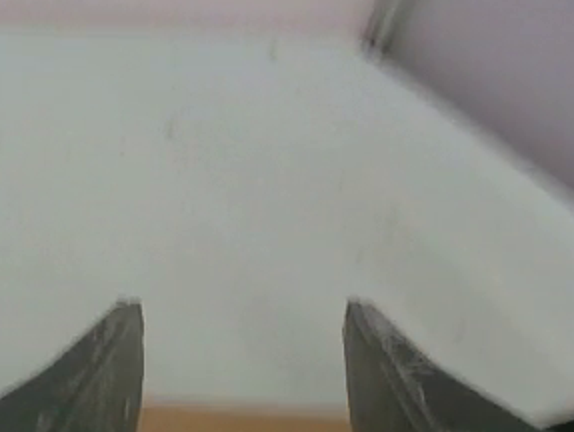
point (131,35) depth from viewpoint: 69.7 cm
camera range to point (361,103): 73.4 cm
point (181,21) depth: 79.6 cm
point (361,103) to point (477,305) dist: 26.8 cm
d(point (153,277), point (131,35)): 33.3 cm
